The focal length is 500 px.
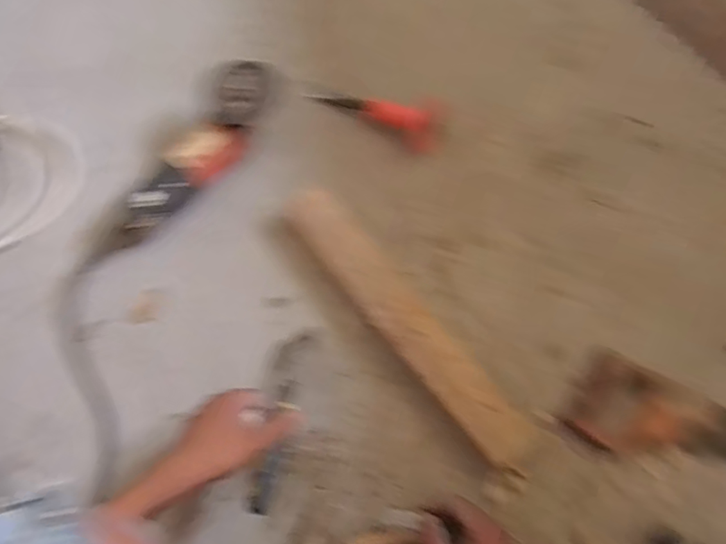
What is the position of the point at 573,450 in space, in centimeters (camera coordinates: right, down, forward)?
(23.9, 20.2, 55.9)

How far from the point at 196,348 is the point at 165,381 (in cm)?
5.3

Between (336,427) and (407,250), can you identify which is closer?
(336,427)

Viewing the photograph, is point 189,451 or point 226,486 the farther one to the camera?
point 226,486

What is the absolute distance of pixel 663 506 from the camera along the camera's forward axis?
531 mm

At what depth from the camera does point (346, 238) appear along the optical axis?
0.62 meters

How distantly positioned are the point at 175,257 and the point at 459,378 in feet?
1.27

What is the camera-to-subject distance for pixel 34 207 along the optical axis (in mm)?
687

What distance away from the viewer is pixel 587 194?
2.268 ft

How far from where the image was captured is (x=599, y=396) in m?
0.58

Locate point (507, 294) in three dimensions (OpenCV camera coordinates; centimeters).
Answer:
(18.0, 2.8, 61.5)

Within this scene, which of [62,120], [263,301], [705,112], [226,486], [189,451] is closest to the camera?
[189,451]

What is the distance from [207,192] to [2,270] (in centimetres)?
27.9

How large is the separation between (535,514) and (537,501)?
1.4 centimetres

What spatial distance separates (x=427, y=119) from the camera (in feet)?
2.25

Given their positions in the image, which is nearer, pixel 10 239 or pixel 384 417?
pixel 384 417

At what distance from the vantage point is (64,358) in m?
0.62

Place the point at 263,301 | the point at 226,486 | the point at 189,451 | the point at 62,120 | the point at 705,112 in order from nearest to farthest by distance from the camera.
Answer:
the point at 189,451
the point at 226,486
the point at 263,301
the point at 62,120
the point at 705,112

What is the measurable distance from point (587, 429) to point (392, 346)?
24.8 centimetres

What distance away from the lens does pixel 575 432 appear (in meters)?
0.58

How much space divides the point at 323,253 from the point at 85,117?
0.41 m

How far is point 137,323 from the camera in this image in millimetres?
636

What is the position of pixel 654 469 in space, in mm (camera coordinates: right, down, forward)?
(323, 219, 543)
